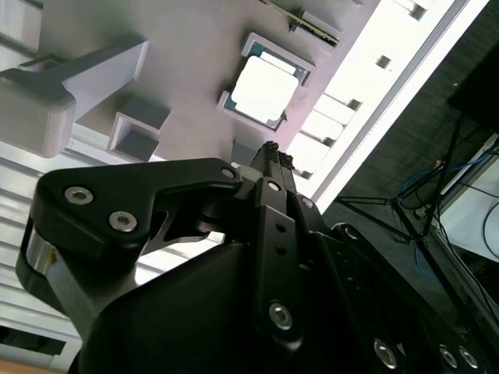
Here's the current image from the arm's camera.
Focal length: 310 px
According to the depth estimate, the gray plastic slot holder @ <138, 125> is 270 millimeters from the camera.
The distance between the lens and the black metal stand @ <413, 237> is 995 millimeters.
